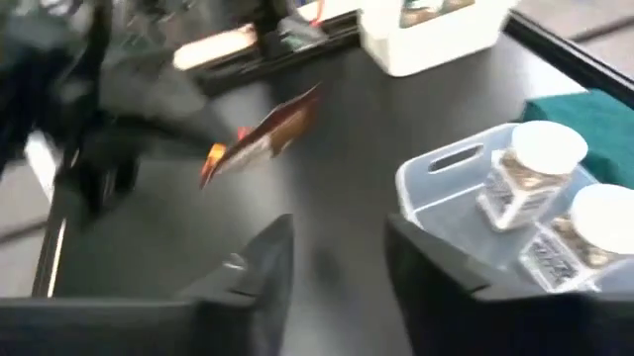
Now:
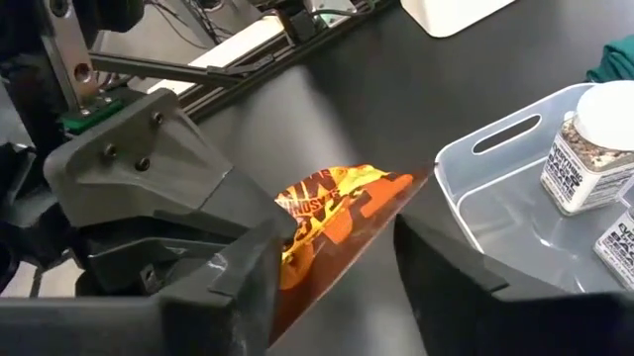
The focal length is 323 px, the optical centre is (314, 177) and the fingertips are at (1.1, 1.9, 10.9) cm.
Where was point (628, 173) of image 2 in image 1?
[546, 196]
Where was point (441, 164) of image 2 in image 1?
[402, 177]
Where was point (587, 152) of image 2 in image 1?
[519, 175]
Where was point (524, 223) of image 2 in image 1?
[463, 238]
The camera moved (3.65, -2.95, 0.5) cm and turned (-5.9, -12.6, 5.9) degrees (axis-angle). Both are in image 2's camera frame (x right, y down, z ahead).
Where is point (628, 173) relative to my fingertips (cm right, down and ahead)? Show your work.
Match in image 1: (546, 196)
Lens distortion: small
With the camera's turn undone = (546, 196) rotated by (5.9, 12.6, -5.9) degrees = (677, 130)
Parallax in x = 677 - 628 = 49 px
Pixels from centre = 677 - 314 = 363 px
Depth = (focal length * move right - pixels from centre * move ahead) / parallax = (323 * 3.65 - 363 * 0.5) / 49 = (1178.95 - 181.5) / 49 = 997.45 / 49 = 20.4 cm
Right of the camera ≈ 20.1 cm
Down from the camera ≈ -0.2 cm
From the fingertips = (right, down, depth) - fingertips = (20.1, -0.2, 20.4) - (1.1, 1.9, 10.9) = (19.0, -2.1, 9.5) cm
Between the fingers? no
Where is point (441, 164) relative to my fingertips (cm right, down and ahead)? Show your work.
Match in image 1: (402, 177)
Lens distortion: small
With the camera's turn undone = (402, 177) rotated by (5.9, 12.6, -5.9) degrees = (483, 128)
Parallax in x = 483 - 441 = 42 px
Pixels from centre = 483 - 314 = 169 px
Depth = (focal length * move right - pixels from centre * move ahead) / parallax = (323 * 3.65 - 169 * 0.5) / 42 = (1178.95 - 84.5) / 42 = 1094.45 / 42 = 26.1 cm
Right of the camera = (x - centre x) * depth / focal length = (441 - 314) * 26.1 / 323 = 10.3 cm
Down from the camera = (y - centre y) * depth / focal length = (164 - 177) * 26.1 / 323 = -1.1 cm
From the fingertips = (right, down, depth) - fingertips = (10.3, -1.1, 26.1) - (1.1, 1.9, 10.9) = (9.2, -3.0, 15.2) cm
Between the fingers? no
